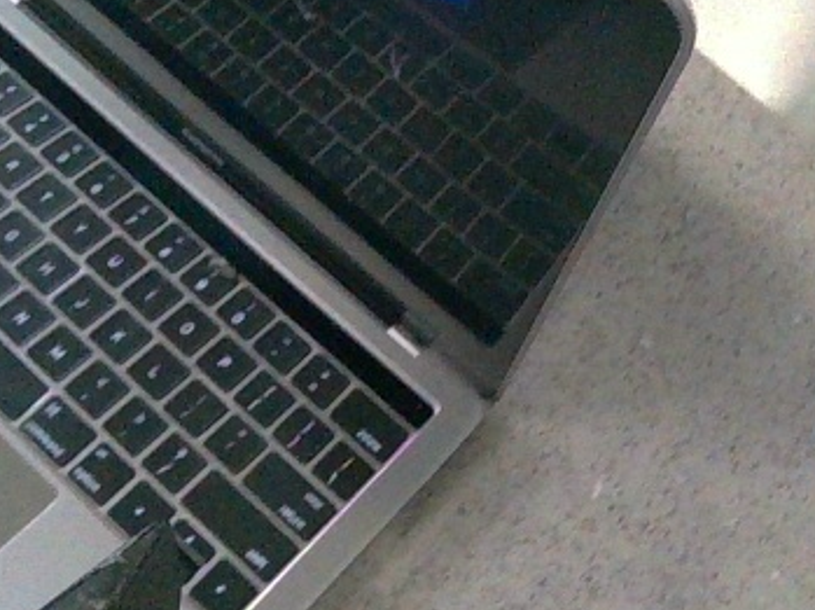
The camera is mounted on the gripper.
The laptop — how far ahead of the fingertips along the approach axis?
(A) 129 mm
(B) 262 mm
(B)
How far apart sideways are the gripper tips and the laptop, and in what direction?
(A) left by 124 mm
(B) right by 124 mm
(A)
